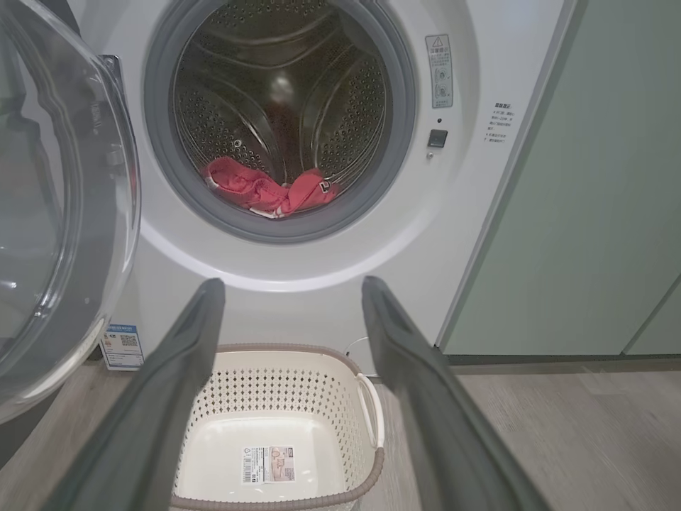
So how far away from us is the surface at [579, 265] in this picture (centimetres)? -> 64.0
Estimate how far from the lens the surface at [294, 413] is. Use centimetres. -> 62.5
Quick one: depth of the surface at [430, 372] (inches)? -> 3.0
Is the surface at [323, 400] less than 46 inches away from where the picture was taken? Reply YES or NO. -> YES
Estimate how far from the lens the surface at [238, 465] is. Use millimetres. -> 534
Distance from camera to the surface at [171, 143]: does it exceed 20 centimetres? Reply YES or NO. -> YES
